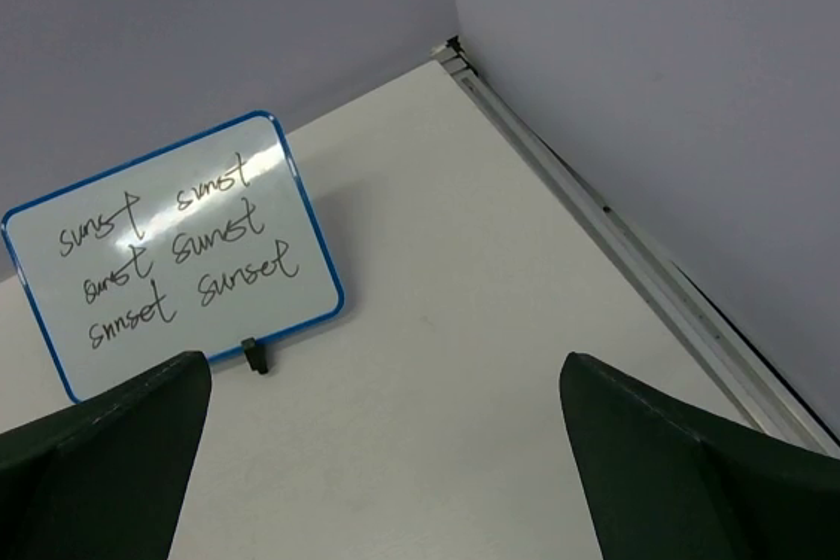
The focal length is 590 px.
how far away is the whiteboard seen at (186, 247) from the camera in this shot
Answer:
57.0cm
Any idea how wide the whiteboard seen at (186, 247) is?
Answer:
20.7cm
